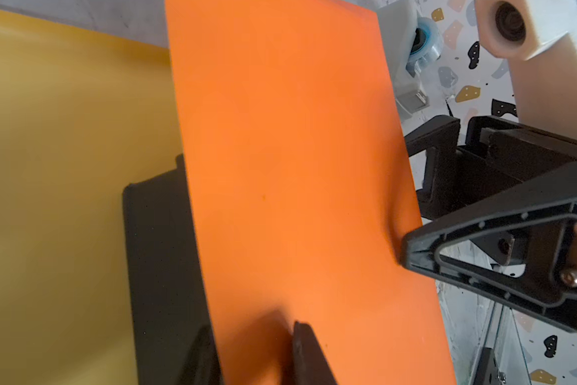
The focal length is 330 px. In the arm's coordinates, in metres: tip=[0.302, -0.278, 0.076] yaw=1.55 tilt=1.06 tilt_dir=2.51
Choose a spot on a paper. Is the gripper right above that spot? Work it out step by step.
Paper: pixel (297, 160)
Going straight down, the gripper lands at: (147, 322)
Offset right in the picture ≈ 0.004 m
Offset up in the picture ≈ 0.049 m
Picture right, in the arm's axes = (cos(yaw), sin(yaw)) = (cos(1.55), sin(1.55)) = (0.021, 1.000)
Picture up, in the arm's axes = (-sin(yaw), cos(yaw)) = (-1.000, 0.021)
Move = offset right × picture right + offset up × picture up = 0.004 × (0.021, 1.000) + 0.049 × (-1.000, 0.021) = (-0.049, 0.005) m
Goal = tip + move = (0.302, -0.278) + (-0.049, 0.005) = (0.253, -0.273) m
Distance to move = √((-0.049)² + 0.005²) = 0.049 m
Lined up (within 0.02 m)? 0.049 ≥ 0.02, so no
